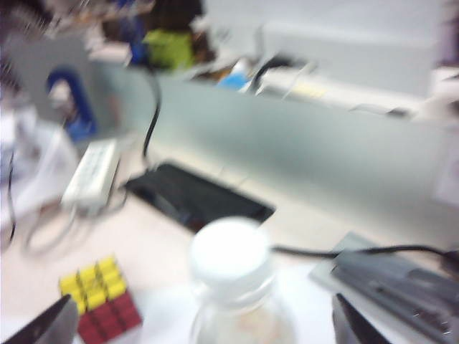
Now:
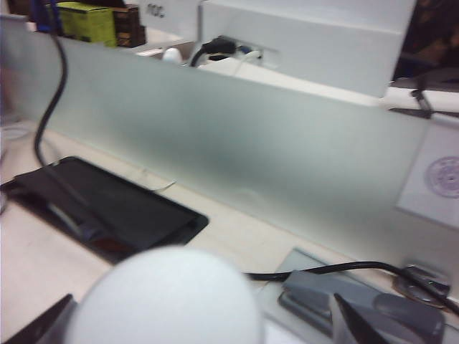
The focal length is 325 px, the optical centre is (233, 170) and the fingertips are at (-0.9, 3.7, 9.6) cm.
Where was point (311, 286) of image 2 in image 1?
[358, 261]
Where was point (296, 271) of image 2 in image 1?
[349, 251]
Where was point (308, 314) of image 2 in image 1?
[356, 283]
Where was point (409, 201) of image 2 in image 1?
[443, 193]
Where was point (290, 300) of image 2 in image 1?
[341, 272]
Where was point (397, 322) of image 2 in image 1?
[426, 290]
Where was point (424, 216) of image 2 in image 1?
[457, 206]
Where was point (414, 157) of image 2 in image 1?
[440, 158]
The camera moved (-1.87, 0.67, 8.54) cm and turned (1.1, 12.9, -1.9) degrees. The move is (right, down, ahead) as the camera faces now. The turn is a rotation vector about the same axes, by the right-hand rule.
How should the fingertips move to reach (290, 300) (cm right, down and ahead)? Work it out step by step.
Same point in image 1: (341, 272)
Lens distortion: small
Without the rotation = (341, 272) rotated by (-1.1, -12.9, 1.9) degrees = (261, 276)
Shift in x = 261 − 290 = -29 px
Pixels from centre = 261 − 233 = 28 px
Depth = (focal length × move right − pixels from centre × move ahead) / shift = (325 × (-1.87) − 28 × 8.54) / (-29) = (-607.75 − 239.12) / (-29) = -846.87 / (-29) = 29.2 cm
Right of the camera = (x − centre x) × depth / focal length = (290 − 233) × 29.2 / 325 = 5.1 cm
Down from the camera = (y − centre y) × depth / focal length = (300 − 170) × 29.2 / 325 = 11.7 cm
From the fingertips = (right, down, depth) − fingertips = (5.1, 11.7, 29.2) − (-0.9, 3.7, 9.6) = (6.0, 8.0, 19.6) cm
Is that point where the fingertips would close? no
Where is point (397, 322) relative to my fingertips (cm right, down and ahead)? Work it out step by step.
Same point in image 1: (426, 290)
Lens distortion: small
Without the rotation = (426, 290) rotated by (-1.1, -12.9, 1.9) degrees = (335, 290)
Shift in x = 335 − 397 = -62 px
Pixels from centre = 335 − 233 = 102 px
Depth = (focal length × move right − pixels from centre × move ahead) / shift = (325 × (-1.87) − 102 × 8.54) / (-62) = (-607.75 − 871.08) / (-62) = -1478.83 / (-62) = 23.9 cm
Right of the camera = (x − centre x) × depth / focal length = (397 − 233) × 23.9 / 325 = 12.1 cm
Down from the camera = (y − centre y) × depth / focal length = (322 − 170) × 23.9 / 325 = 11.2 cm
From the fingertips = (right, down, depth) − fingertips = (12.1, 11.2, 23.9) − (-0.9, 3.7, 9.6) = (13.0, 7.5, 14.3) cm
Is that point where the fingertips would close? no
